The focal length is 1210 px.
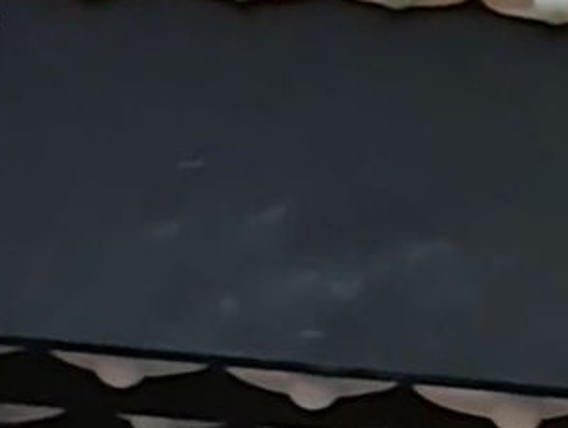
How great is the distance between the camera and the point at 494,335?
0.353m

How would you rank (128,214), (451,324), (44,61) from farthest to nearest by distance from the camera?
(44,61) > (128,214) > (451,324)

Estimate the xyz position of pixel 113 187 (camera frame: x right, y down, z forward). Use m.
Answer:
(-0.058, -0.009, 0.410)

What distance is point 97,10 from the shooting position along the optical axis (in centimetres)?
49.0

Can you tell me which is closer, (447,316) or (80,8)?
(447,316)

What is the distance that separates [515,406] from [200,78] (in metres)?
0.176

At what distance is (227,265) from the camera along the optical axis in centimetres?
37.8

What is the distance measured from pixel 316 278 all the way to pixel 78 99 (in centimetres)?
13.0

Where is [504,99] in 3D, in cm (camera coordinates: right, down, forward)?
(8.0, -4.2, 44.4)

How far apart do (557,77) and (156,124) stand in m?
0.149

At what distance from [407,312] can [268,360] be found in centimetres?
4.4

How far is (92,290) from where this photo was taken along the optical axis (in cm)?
37.3

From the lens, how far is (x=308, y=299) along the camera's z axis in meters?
0.367

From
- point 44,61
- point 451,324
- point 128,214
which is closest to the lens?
point 451,324

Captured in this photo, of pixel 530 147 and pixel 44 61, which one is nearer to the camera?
pixel 530 147

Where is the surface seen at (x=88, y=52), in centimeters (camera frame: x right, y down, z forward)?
(-7.6, -6.2, 46.9)

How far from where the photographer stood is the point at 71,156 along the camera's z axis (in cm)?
42.7

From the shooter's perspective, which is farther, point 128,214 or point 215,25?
point 215,25

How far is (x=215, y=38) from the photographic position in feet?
1.543

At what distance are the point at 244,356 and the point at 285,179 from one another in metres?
0.077

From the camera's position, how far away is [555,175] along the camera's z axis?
0.409 meters

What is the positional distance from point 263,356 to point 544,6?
0.612 feet

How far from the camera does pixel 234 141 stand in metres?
0.423
